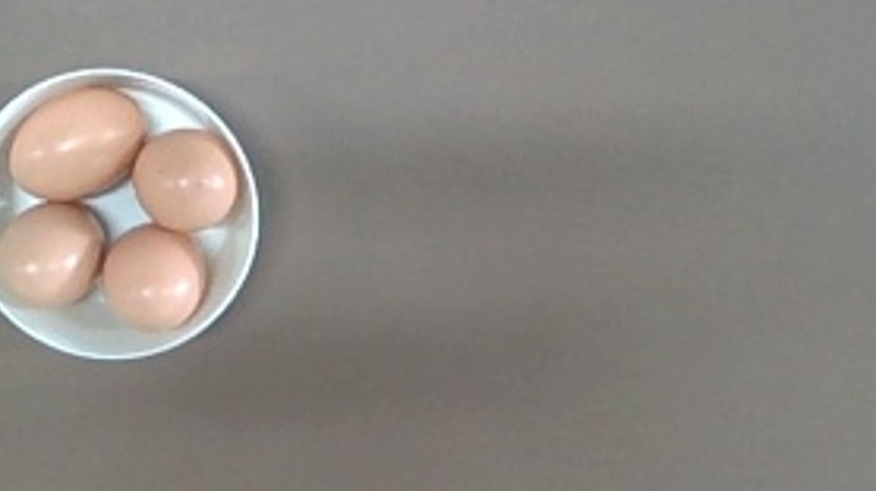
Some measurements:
What width must the gripper clear to close on the egg at 80,140, in centimeters? Leave out the unit. 5.4
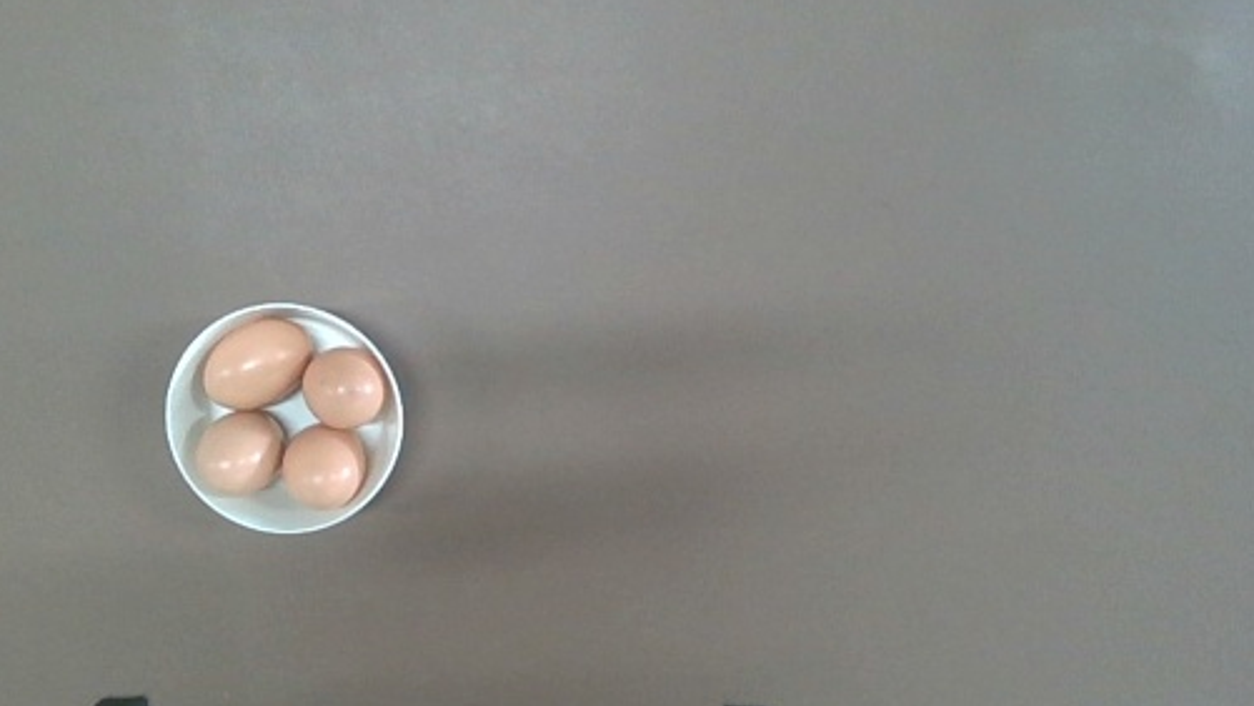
What width must the gripper clear to close on the bowl at 266,509, in centimeters? Leave out the unit. 12.0
